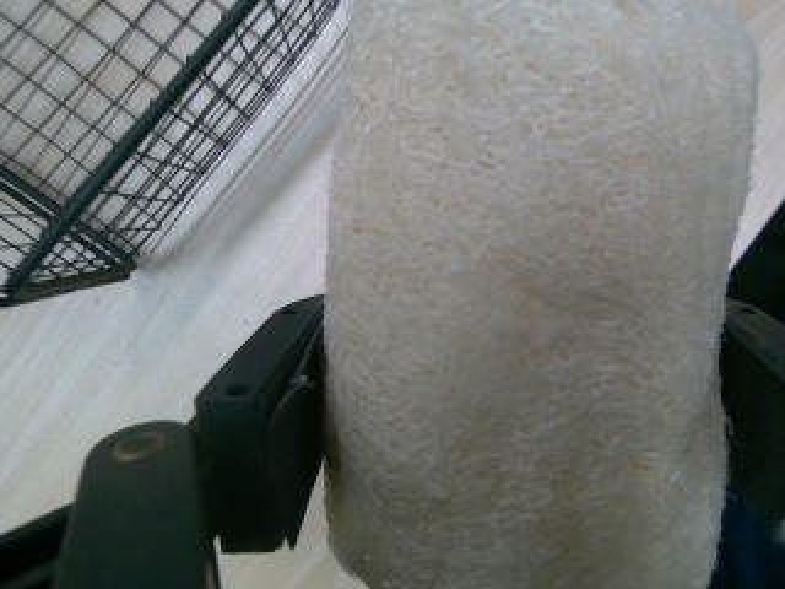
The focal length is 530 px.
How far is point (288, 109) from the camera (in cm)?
20.6
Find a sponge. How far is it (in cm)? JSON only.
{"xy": [531, 295], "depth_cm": 6.3}
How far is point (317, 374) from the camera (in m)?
0.081
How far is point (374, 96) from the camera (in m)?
0.062
